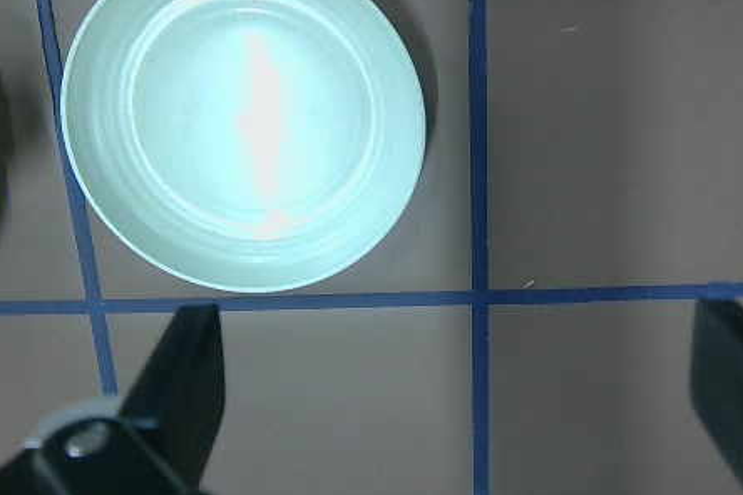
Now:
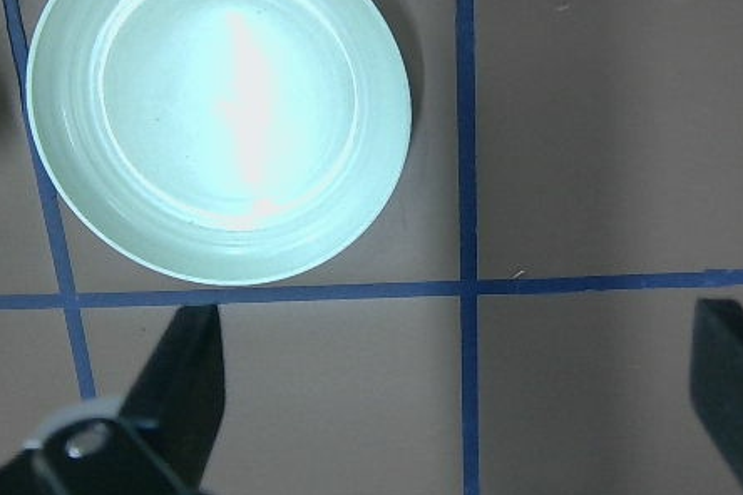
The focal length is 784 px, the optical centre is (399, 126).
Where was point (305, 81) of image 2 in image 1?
[324, 97]
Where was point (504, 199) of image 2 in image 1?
[514, 212]
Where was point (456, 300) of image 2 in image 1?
[468, 309]
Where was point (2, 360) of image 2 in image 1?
[30, 363]
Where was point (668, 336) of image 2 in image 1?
[673, 347]
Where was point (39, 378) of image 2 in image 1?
[65, 381]
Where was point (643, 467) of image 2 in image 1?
[649, 475]
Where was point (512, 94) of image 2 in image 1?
[523, 111]
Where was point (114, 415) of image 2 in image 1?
on the gripper
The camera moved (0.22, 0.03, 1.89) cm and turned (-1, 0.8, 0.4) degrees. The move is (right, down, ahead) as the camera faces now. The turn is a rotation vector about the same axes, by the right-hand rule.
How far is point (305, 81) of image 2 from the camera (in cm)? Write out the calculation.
In image 1: (324, 97)
Lens distortion: small
Without the rotation = (324, 97) rotated by (1, -0.8, -0.4) degrees = (313, 84)
Shift in x = 313 − 305 = 8 px, too small to triangulate
Depth ≈ 41.8 cm
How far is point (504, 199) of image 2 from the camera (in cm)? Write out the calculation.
In image 1: (514, 212)
Lens distortion: small
Without the rotation = (514, 212) rotated by (1, -0.8, -0.4) degrees = (503, 197)
Shift in y = 197 − 199 = -2 px, too small to triangulate
Depth ≈ 44.5 cm
